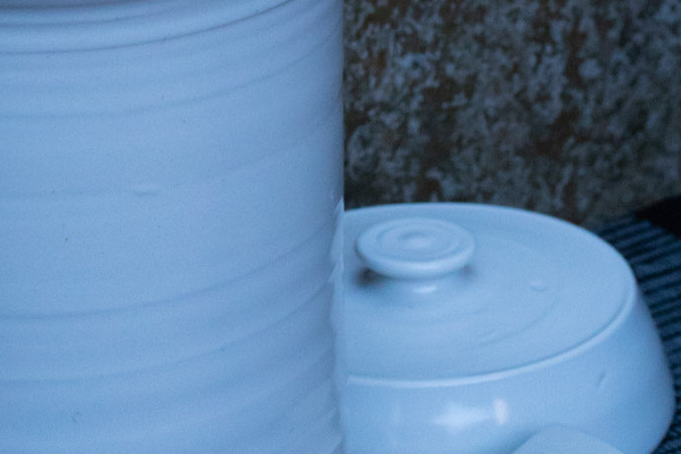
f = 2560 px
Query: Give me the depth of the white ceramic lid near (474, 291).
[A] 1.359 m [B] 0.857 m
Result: [B]
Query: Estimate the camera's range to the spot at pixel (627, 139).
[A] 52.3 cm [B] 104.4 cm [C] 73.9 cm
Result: [B]
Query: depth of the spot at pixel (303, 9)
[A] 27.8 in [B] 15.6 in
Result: [A]
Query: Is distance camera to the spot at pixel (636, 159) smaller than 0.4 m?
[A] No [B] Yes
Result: [A]
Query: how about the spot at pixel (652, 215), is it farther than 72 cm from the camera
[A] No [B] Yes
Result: [B]
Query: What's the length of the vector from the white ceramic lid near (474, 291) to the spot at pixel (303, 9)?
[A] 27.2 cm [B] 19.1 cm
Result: [B]
